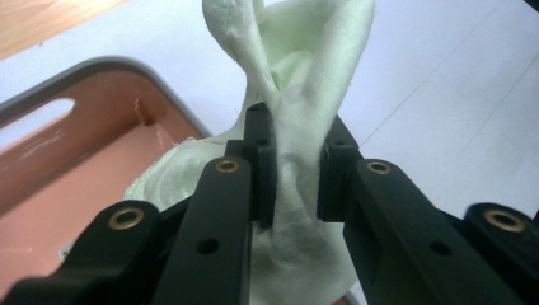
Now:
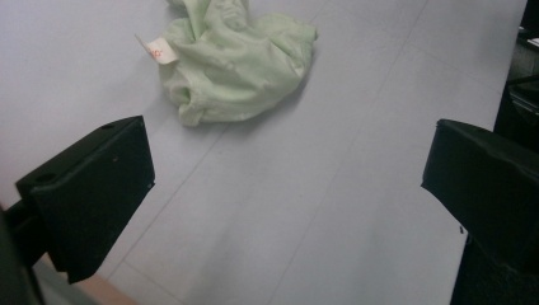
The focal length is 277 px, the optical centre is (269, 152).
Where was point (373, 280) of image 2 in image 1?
hidden
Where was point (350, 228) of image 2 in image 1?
hidden
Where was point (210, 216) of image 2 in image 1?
hidden
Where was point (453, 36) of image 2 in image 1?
[526, 122]
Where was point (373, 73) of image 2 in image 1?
[457, 140]
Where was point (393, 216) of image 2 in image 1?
hidden
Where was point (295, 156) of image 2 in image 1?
hidden
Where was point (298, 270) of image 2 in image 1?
hidden
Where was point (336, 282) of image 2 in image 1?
hidden
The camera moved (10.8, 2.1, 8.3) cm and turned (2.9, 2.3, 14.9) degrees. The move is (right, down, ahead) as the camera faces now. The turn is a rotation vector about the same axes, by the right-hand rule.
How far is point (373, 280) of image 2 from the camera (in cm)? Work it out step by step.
Match in image 1: hidden, so can't triangulate
Depth: about 18.6 cm
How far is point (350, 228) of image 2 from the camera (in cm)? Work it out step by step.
Match in image 1: hidden, so can't triangulate
Depth: about 19.8 cm
